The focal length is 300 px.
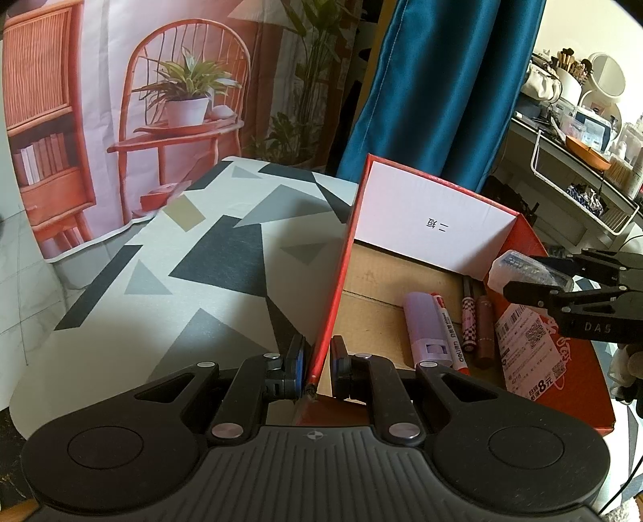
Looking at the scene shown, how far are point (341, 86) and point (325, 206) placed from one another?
3.043 feet

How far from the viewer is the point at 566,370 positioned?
0.566 ft

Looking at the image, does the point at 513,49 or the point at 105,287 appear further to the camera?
the point at 513,49

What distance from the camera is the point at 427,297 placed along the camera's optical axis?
0.958 ft

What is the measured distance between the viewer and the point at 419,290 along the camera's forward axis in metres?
0.342

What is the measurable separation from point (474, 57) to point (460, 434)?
0.562 m

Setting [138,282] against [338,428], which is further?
[138,282]

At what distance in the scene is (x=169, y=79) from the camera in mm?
644

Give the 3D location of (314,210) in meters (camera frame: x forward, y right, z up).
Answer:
(0.444, -0.009, 0.088)

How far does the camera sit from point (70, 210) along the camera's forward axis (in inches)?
24.35

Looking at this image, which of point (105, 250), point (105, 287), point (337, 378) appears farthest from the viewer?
point (105, 250)

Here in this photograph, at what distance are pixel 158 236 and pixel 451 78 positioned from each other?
50.7 cm

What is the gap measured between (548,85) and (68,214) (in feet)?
4.432

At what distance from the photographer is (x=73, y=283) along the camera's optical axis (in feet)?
2.361

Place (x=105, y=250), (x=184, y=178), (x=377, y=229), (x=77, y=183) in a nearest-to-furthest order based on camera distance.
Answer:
(x=377, y=229) < (x=77, y=183) < (x=105, y=250) < (x=184, y=178)

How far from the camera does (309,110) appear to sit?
1.064 meters

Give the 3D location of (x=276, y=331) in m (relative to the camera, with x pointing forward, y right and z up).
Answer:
(0.270, -0.040, -0.056)

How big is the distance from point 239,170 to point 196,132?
468mm

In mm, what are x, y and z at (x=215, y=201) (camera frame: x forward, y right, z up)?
(416, -153, 100)

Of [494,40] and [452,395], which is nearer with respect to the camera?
[452,395]

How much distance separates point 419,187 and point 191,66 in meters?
0.768

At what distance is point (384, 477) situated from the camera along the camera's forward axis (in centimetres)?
4.6

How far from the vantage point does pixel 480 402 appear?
6.5 cm
